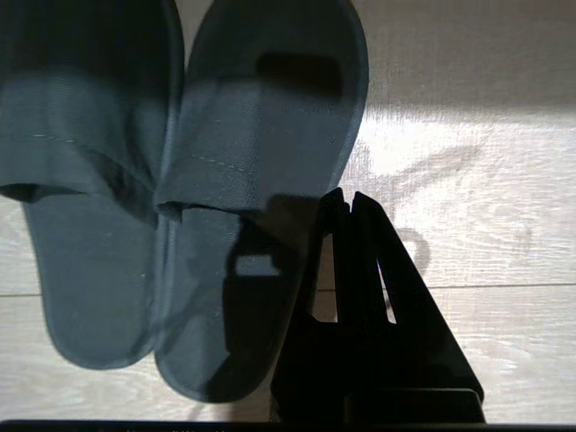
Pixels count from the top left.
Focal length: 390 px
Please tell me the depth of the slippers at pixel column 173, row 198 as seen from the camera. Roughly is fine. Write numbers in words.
nineteen centimetres

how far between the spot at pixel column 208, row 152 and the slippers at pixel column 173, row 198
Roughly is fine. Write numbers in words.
three centimetres

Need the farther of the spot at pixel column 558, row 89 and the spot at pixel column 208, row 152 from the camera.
the spot at pixel column 558, row 89

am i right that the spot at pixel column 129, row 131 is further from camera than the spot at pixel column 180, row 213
no

